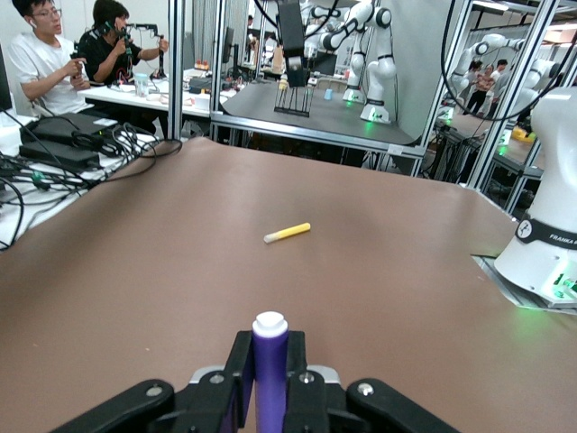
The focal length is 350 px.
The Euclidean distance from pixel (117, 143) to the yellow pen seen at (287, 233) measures 0.69 m.
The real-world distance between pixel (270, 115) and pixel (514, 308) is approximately 1.75 m.
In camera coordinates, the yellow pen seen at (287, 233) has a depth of 0.80 m.
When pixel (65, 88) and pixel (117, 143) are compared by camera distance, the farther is pixel (65, 88).
